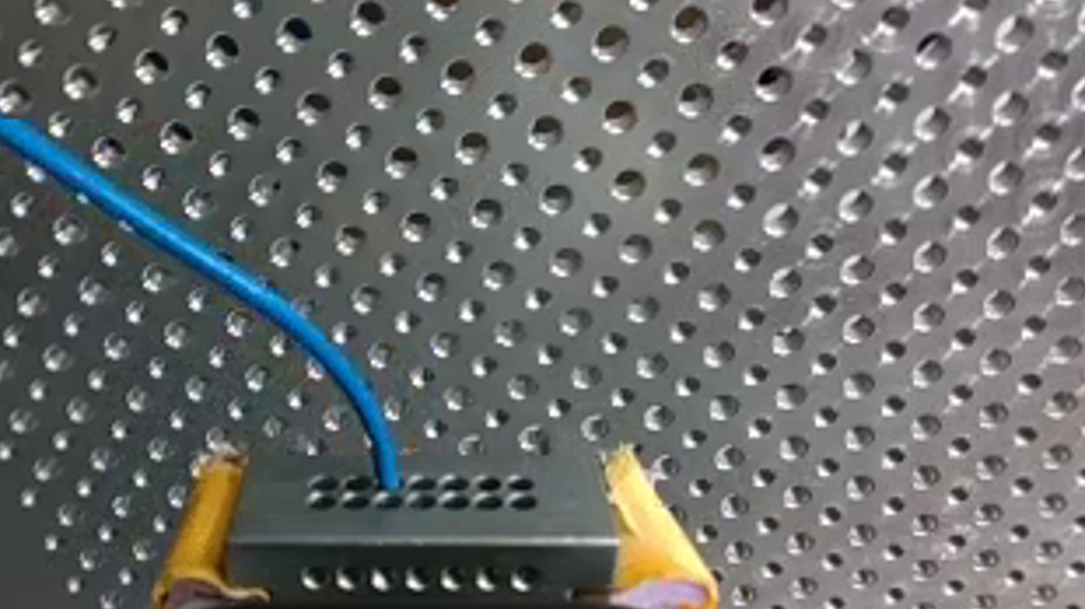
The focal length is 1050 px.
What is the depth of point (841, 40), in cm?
27.4
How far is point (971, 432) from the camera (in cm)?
33.3
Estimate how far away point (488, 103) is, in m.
0.286
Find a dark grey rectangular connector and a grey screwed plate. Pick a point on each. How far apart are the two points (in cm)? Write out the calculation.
Dark grey rectangular connector: at (495, 530), depth ~ 11.1 cm
Grey screwed plate: at (666, 159), depth ~ 29.2 cm
Gap across the image ~ 9.5 cm
Depth gap = 29.2 - 11.1 = 18.1 cm
Total distance = sqrt(gap across the image**2 + depth gap**2) = sqrt(9.5**2 + 18.1**2) = 20.4 cm
